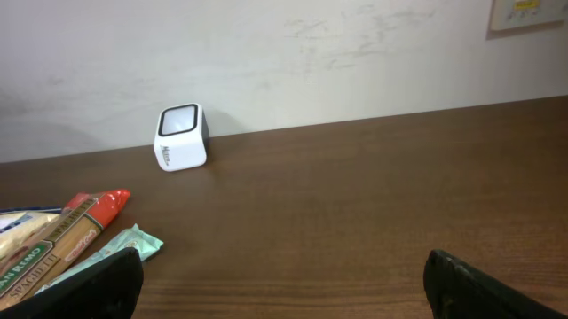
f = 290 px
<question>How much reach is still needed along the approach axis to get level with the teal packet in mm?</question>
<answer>around 191 millimetres</answer>
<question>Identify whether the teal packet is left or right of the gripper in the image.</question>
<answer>left</answer>
